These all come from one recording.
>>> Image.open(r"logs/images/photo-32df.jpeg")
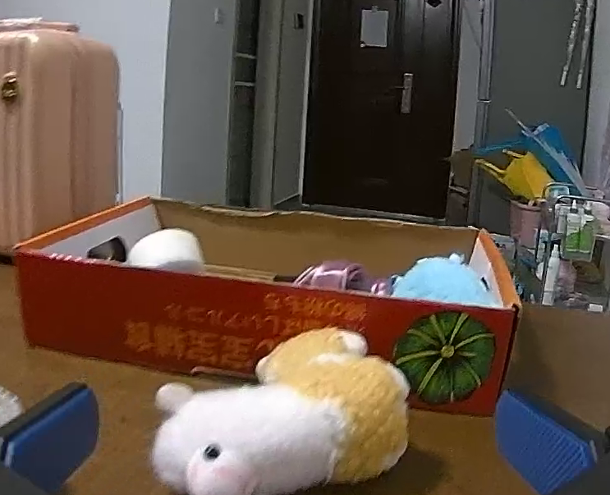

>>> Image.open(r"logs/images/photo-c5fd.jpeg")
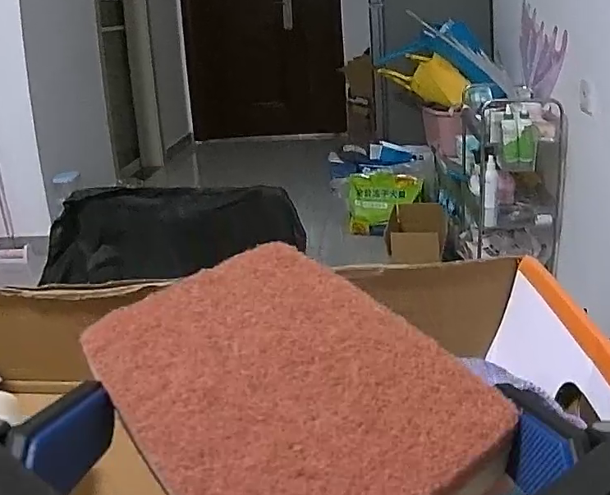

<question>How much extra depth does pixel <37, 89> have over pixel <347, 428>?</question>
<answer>233.4 centimetres</answer>
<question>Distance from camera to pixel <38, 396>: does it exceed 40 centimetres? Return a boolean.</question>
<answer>false</answer>
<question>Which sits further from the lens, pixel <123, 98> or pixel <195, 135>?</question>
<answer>pixel <195, 135></answer>
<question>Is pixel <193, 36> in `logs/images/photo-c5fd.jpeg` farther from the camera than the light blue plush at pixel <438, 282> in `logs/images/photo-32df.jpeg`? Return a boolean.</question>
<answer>true</answer>
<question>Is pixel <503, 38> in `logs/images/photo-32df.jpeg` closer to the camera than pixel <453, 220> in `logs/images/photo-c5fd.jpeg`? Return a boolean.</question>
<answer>false</answer>
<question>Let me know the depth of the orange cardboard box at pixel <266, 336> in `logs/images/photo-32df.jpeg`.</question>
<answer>36.2 centimetres</answer>
